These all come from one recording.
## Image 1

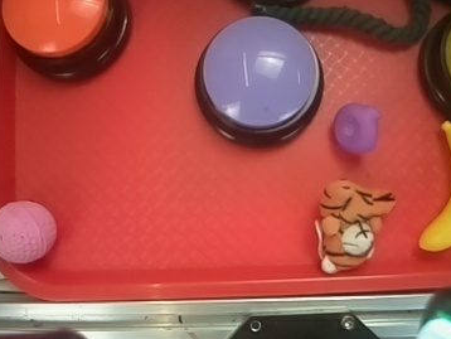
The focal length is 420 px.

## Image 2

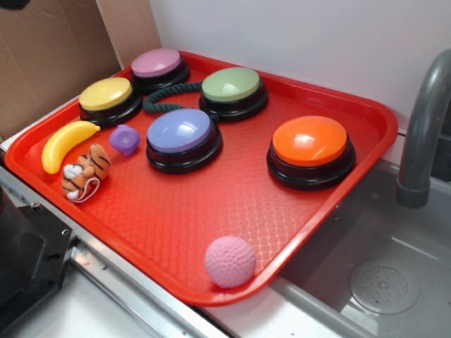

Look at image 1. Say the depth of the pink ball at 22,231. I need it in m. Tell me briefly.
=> Maybe 0.262 meters.
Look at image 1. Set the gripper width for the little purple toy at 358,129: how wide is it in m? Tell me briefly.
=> Something like 0.030 meters.
